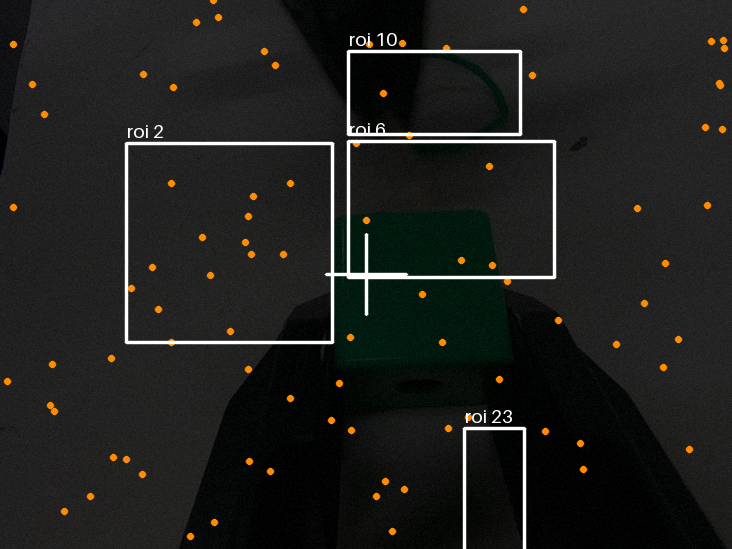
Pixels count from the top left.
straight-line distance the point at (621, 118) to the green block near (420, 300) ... 0.099 metres.
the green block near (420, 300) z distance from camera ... 0.068 metres.
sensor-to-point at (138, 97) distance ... 0.145 metres.
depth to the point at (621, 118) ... 0.126 metres.
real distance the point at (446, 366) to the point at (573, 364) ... 0.018 metres.
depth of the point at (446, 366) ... 0.066 metres.
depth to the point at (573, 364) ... 0.065 metres.
